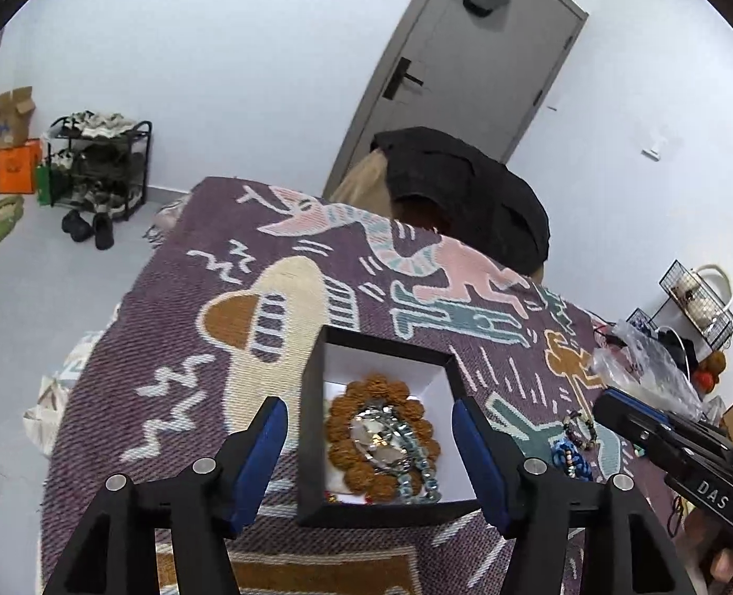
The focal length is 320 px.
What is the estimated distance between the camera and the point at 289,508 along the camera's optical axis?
15.8cm

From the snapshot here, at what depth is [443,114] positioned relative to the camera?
1450mm

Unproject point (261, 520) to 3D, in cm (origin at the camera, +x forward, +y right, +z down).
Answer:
(14.5, -6.0, 12.6)

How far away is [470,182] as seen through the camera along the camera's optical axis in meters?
0.66

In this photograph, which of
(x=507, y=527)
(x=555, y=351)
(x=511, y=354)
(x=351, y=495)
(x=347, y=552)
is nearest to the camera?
(x=507, y=527)

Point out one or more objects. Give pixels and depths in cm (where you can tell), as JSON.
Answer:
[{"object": "shoe rack", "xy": [97, 162]}, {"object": "black jewelry box", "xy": [313, 425], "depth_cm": 16.8}, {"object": "brown bead bracelet", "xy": [386, 391]}, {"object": "black jacket", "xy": [465, 194], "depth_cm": 66.1}]

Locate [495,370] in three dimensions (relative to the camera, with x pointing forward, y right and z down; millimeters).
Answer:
(341, 146, 82)

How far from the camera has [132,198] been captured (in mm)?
1324

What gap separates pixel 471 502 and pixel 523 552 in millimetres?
120

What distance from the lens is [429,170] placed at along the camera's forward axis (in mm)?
614

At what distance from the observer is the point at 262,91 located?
1.28 meters

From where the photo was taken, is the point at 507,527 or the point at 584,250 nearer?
the point at 507,527

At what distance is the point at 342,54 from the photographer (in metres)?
1.21

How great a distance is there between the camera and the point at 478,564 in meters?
0.16

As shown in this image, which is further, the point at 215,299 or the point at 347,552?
the point at 215,299

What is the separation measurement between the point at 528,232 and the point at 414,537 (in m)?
0.69

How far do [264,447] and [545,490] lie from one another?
80mm

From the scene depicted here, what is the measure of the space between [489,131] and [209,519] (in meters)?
1.89
